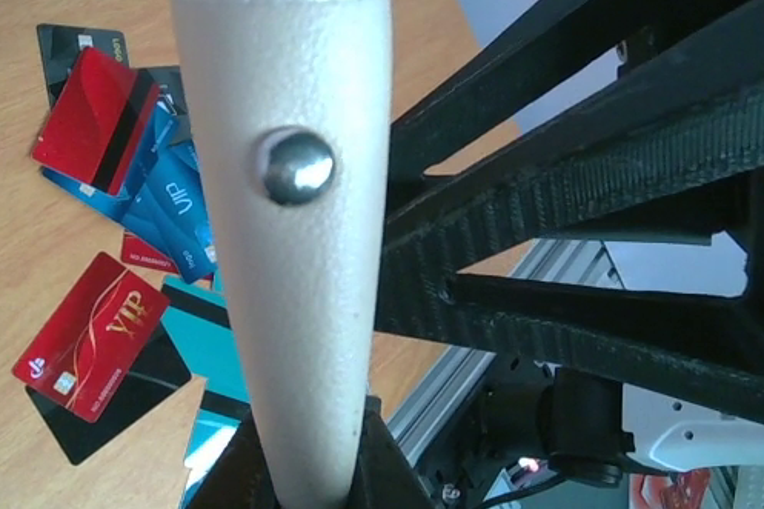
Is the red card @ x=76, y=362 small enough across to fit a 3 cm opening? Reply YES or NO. NO
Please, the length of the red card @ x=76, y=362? 8.4 cm
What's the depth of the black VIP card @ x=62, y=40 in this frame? 37.1 cm
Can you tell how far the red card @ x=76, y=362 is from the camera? 34.0 cm
